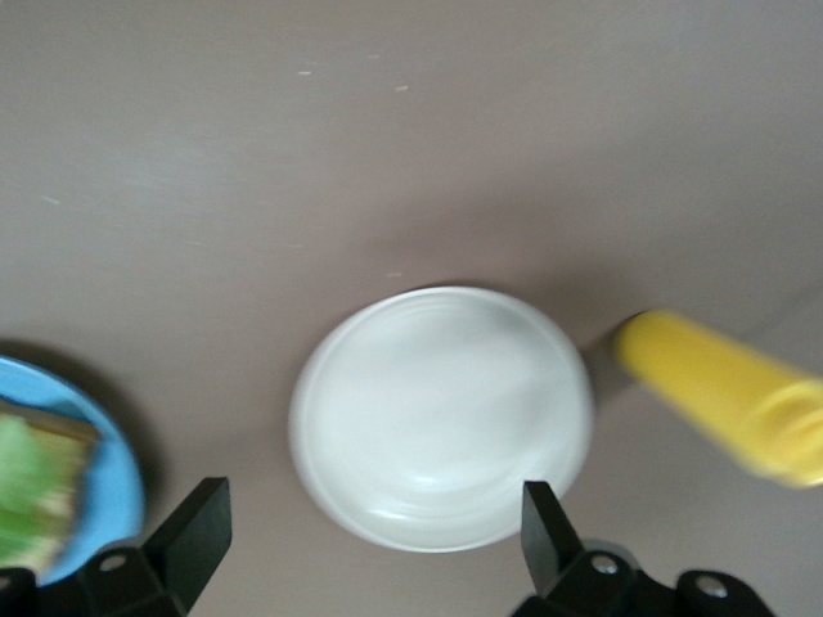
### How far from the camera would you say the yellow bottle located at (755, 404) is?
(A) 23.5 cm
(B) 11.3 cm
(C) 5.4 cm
(A) 23.5 cm

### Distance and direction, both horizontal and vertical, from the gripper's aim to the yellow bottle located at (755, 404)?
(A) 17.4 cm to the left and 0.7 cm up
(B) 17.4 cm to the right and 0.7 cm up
(B) 17.4 cm to the right and 0.7 cm up

